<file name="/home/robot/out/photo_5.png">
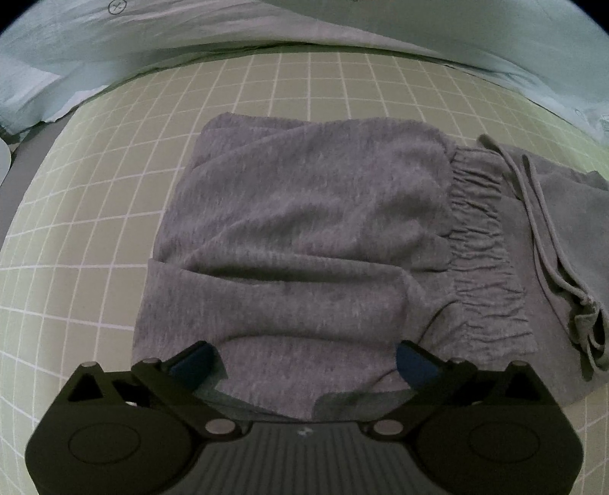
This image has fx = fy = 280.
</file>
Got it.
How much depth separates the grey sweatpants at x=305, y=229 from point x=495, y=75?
approximately 13.2 centimeters
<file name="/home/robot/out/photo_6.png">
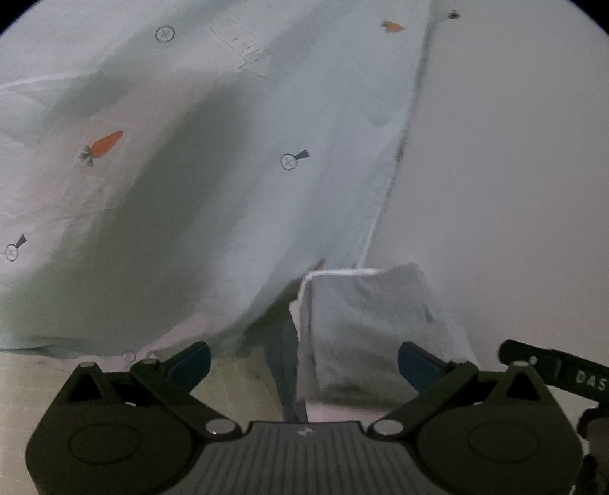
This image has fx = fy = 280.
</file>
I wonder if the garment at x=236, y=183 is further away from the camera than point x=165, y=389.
yep
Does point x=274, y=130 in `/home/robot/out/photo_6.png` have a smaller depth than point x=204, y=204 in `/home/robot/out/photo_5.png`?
nope
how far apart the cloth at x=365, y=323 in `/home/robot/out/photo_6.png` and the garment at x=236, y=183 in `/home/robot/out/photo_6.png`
approximately 28.6 centimeters
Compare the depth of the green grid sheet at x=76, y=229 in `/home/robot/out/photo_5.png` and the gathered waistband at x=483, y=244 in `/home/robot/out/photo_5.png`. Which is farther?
the green grid sheet
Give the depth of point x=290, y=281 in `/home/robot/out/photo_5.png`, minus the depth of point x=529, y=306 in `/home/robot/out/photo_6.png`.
-18.5 centimeters
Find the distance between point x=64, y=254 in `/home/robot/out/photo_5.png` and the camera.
approximately 18.7 centimeters
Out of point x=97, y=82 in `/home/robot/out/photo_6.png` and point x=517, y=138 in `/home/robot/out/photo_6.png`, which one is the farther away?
point x=517, y=138 in `/home/robot/out/photo_6.png`
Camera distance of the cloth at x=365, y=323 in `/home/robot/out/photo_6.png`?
approximately 36.2 centimeters
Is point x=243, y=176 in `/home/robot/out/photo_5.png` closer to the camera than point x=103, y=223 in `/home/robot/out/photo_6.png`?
yep
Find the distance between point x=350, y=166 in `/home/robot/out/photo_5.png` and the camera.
approximately 16.9 centimeters
